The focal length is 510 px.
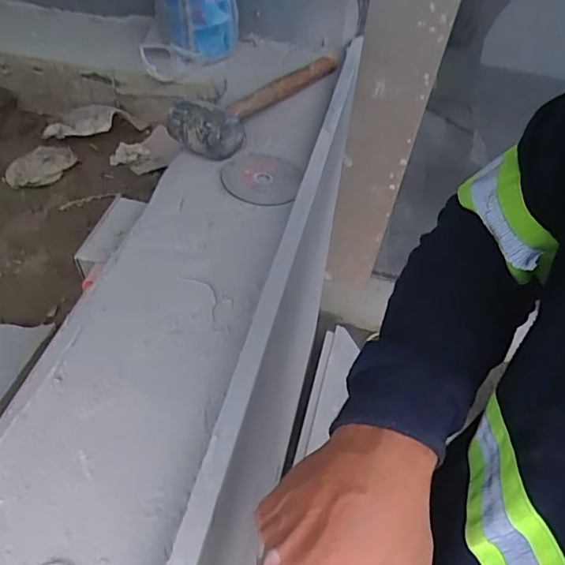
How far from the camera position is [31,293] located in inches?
27.01

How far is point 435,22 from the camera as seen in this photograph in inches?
41.55

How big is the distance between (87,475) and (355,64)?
29.49 inches

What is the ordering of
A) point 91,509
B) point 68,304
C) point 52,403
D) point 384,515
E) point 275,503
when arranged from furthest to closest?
point 68,304 → point 52,403 → point 91,509 → point 275,503 → point 384,515

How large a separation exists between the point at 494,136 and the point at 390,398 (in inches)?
47.50

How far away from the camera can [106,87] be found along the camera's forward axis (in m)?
0.914

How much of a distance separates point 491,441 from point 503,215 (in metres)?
0.141

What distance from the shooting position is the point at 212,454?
366mm

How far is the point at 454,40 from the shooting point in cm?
106.9

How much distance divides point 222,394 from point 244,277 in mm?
142

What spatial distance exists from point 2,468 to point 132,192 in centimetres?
53.9

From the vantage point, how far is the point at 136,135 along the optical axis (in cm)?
91.3

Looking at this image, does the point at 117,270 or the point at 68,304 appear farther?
the point at 68,304

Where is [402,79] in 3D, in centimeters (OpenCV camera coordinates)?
(26.3, -44.7, 112.1)

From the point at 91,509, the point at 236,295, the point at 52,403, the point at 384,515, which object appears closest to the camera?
the point at 384,515

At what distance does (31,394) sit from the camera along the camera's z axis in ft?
1.400

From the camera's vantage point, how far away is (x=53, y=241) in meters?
0.746

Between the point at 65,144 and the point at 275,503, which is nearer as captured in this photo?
the point at 275,503

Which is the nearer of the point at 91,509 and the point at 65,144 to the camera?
the point at 91,509

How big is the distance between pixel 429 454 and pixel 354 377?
0.065 meters

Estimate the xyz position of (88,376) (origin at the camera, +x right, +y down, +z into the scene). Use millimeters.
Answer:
(-167, 81, 441)

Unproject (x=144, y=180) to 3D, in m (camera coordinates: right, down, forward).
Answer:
(-0.232, -0.172, 0.859)

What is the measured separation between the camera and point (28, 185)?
842 mm
